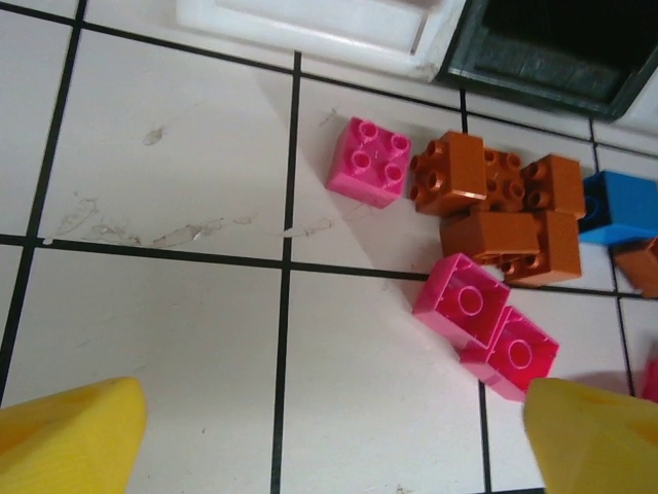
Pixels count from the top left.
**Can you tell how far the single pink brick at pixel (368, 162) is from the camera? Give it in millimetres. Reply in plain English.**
The camera is 181mm from the single pink brick at pixel (368, 162).

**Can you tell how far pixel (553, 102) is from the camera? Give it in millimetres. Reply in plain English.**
The camera is 219mm from pixel (553, 102).

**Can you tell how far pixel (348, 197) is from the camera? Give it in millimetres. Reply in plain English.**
The camera is 199mm from pixel (348, 197).

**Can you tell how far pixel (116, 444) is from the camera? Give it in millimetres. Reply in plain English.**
The camera is 83mm from pixel (116, 444).

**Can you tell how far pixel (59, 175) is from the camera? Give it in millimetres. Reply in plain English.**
The camera is 162mm from pixel (59, 175).

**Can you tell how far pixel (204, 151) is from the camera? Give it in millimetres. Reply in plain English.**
The camera is 183mm from pixel (204, 151).

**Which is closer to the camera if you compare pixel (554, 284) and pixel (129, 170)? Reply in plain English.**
Going with pixel (129, 170).

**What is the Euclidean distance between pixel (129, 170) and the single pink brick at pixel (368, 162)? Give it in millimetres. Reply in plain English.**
103mm or so.

